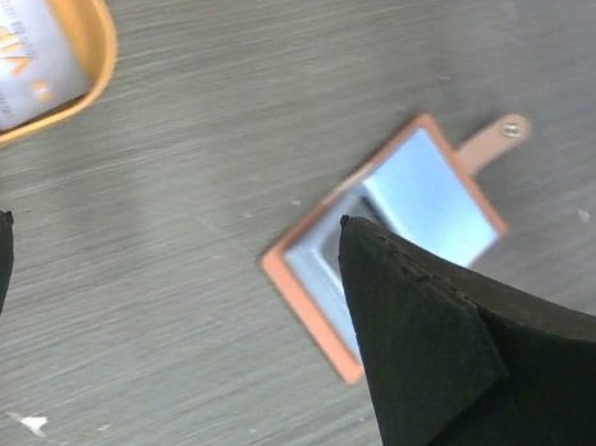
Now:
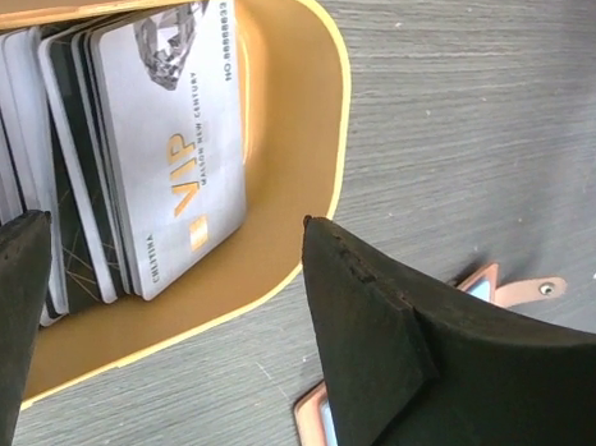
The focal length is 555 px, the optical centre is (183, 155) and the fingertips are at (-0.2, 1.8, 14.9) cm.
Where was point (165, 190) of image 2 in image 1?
out of view
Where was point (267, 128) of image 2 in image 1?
[84, 25]
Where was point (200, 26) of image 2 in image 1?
out of view
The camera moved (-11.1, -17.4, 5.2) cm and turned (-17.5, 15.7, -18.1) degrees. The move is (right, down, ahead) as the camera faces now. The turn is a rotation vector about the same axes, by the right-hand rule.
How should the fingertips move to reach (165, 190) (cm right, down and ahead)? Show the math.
Match in image 1: out of view, so can't triangulate
Depth by eye ~ 16.3 cm
Right of the camera = (x - centre x) * depth / focal length = (165 - 183) * 16.3 / 555 = -0.5 cm
Down from the camera = (y - centre y) * depth / focal length = (190 - 155) * 16.3 / 555 = 1.0 cm
Offset = (right, down, depth) - fingertips = (-0.5, 1.0, 16.3) - (-0.2, 1.8, 14.9) = (-0.3, -0.8, 1.4) cm
Is that point where the fingertips would close? maybe
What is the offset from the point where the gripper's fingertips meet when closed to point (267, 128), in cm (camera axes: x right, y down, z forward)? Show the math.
Match in image 1: (84, 25)
Lens distortion: small
Without the rotation = (84, 25) rotated by (17.5, -15.7, 18.1) degrees = (-22, -254)
Disparity in y = -254 - 128 = -382 px
Pixels from centre = -254 - 155 = -409 px
Depth = (focal length * move down - pixels from centre * move ahead) / disparity = (555 * (-17.4) - (-409) * 5.2) / (-382) = (-9657 - (-2126.8)) / (-382) = -7530.2 / (-382) = 19.7 cm
Right of the camera = (x - centre x) * depth / focal length = (267 - 183) * 19.7 / 555 = 3.0 cm
Down from the camera = (y - centre y) * depth / focal length = (128 - 155) * 19.7 / 555 = -1.0 cm
Offset = (right, down, depth) - fingertips = (3.0, -1.0, 19.7) - (-0.2, 1.8, 14.9) = (3.2, -2.8, 4.8) cm
Is that point where the fingertips would close? no
